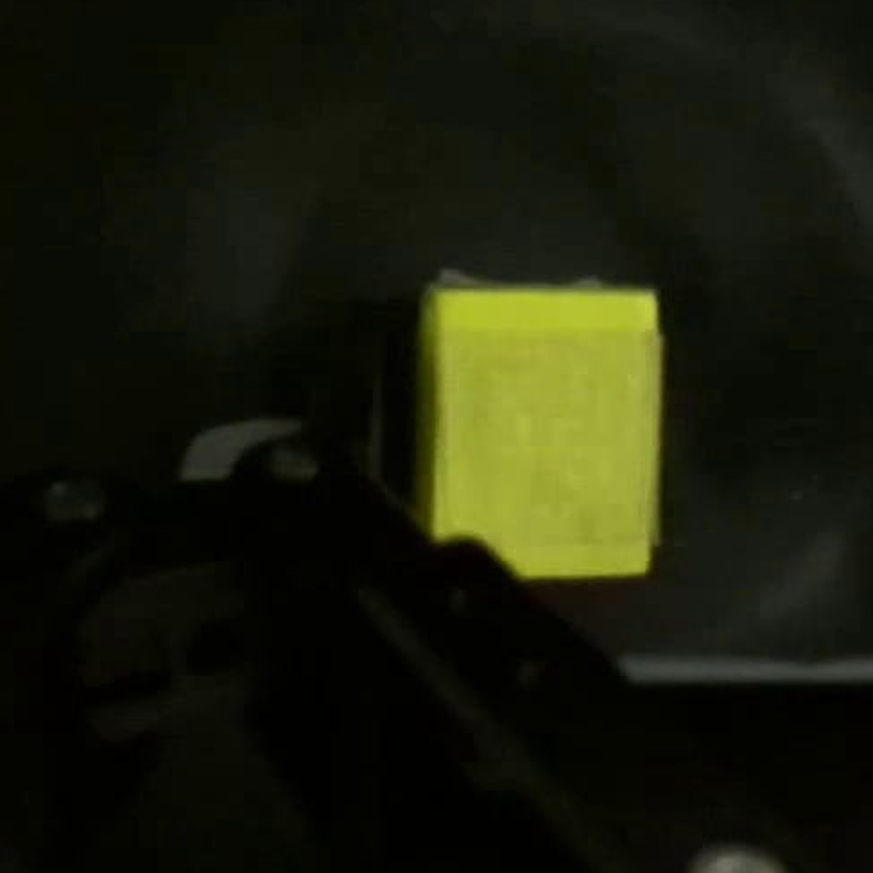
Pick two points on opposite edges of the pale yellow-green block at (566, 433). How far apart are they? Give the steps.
Real span ≈ 2.8 cm
Endpoints: (420, 430), (661, 435)
Span in the image = sqrt((661 - 420)^2 + (435 - 430)^2) = 241 px
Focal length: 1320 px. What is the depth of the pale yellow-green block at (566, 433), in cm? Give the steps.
Depth = focal length * real span / span in the image = 1320 * 2.8 / 241 = 15.3 cm
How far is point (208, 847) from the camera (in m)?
0.151
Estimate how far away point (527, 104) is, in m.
0.183
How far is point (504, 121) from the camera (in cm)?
18.2
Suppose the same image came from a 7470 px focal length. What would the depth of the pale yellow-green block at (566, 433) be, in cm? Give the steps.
Depth = focal length * real span / span in the image = 7470 * 2.8 / 241 = 86.8 cm
